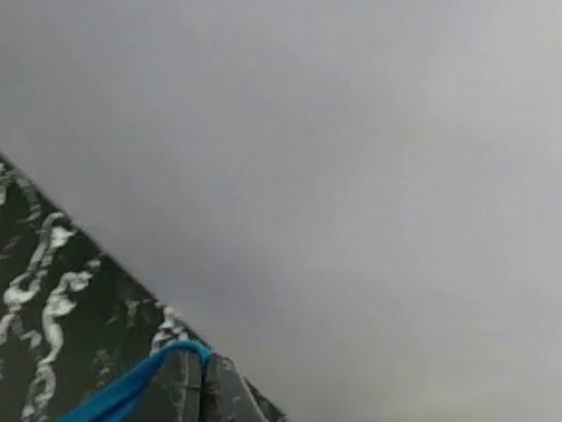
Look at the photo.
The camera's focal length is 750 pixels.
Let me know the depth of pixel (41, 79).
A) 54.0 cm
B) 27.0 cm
A
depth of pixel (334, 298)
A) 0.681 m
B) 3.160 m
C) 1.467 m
A
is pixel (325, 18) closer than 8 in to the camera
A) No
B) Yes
A
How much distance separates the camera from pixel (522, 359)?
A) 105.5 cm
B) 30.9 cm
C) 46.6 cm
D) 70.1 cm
D
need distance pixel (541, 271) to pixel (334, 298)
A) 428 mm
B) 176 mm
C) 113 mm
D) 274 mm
B
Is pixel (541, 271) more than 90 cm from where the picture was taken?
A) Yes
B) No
B
